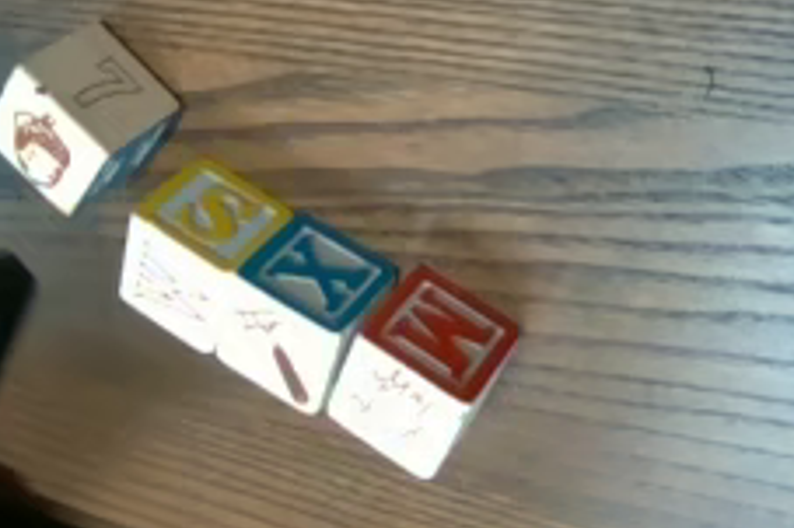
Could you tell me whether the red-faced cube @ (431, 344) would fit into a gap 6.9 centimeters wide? Yes
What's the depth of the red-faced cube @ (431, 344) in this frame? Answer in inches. About 10.0 inches
